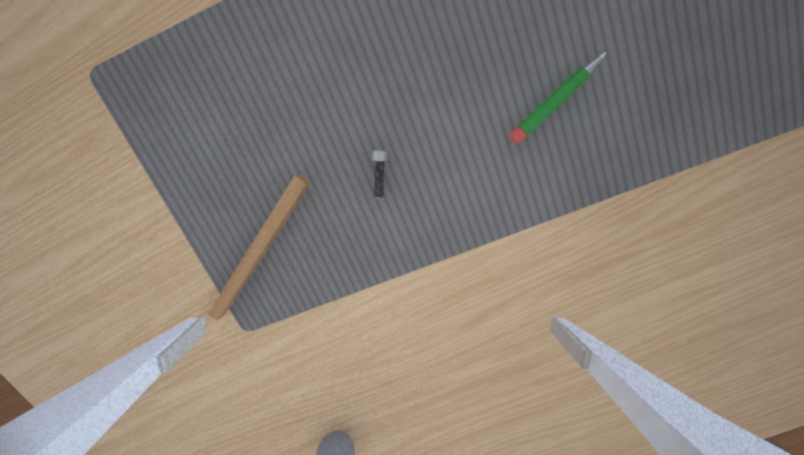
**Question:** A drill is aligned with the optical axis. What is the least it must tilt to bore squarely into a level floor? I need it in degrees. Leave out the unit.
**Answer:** 15

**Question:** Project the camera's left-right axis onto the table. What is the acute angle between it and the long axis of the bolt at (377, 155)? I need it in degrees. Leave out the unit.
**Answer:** 88

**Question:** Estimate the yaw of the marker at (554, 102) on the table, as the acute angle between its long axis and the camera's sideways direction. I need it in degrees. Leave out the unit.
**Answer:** 45

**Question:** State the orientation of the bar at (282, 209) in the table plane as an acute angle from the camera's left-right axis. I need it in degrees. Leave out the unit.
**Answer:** 54

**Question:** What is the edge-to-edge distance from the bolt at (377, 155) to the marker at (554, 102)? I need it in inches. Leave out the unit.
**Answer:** 4.2

